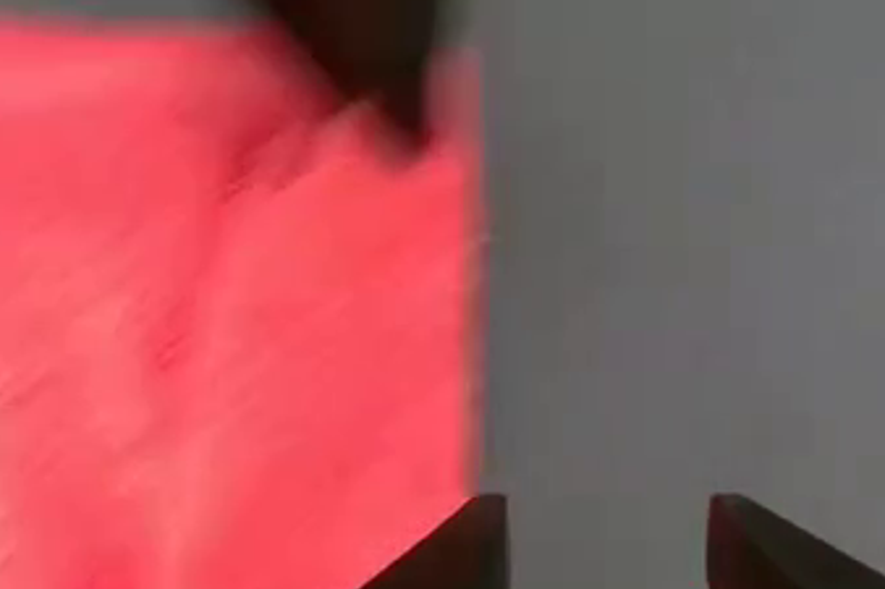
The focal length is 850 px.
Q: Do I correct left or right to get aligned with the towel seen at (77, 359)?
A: left
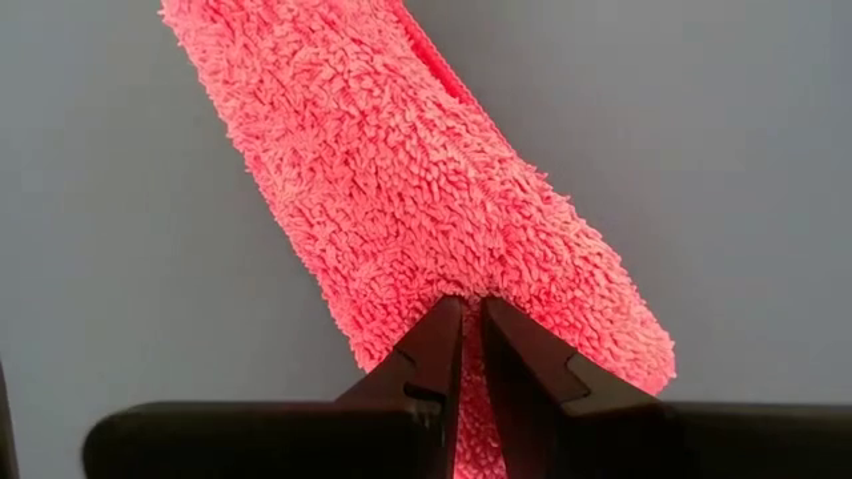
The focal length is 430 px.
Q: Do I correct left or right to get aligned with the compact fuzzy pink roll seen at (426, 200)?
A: left
